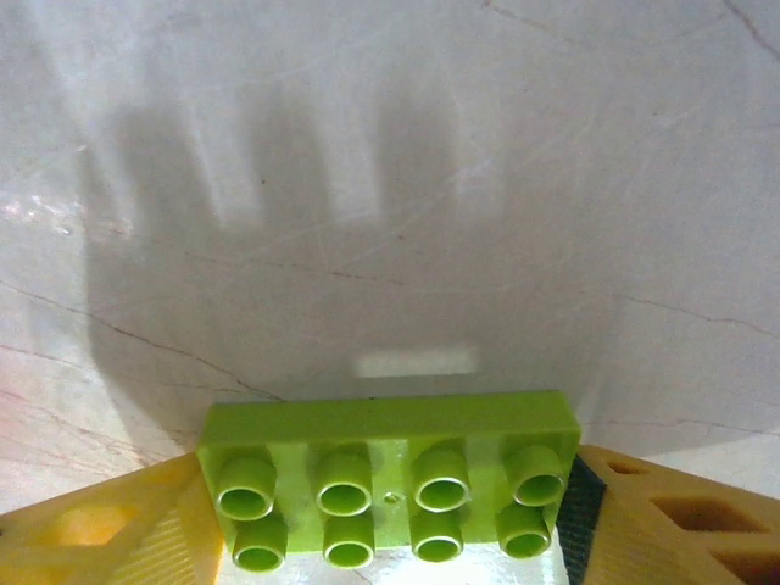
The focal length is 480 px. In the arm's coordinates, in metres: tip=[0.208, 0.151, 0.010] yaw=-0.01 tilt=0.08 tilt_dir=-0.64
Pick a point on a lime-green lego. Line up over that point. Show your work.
Lime-green lego: at (343, 480)
Going straight down, the gripper lands at: (391, 474)
Offset right in the image ≈ -0.008 m
Offset up in the image ≈ 0.012 m
Image right, in the arm's axes = (cos(yaw), sin(yaw)) = (cos(-0.01), sin(-0.01)) = (1.000, -0.010)
Image up, in the arm's axes = (-sin(yaw), cos(yaw)) = (0.010, 1.000)
Move = offset right · image right + offset up · image up = -0.008 · (1.000, -0.010) + 0.012 · (0.010, 1.000) = (-0.008, 0.012) m
Target = tip + move = (0.208, 0.151) + (-0.008, 0.012) = (0.200, 0.163) m
Distance to move = √((-0.008)² + 0.012²) = 0.014 m
Already lined up (within 0.02 m)? 0.014 < 0.02, so yes
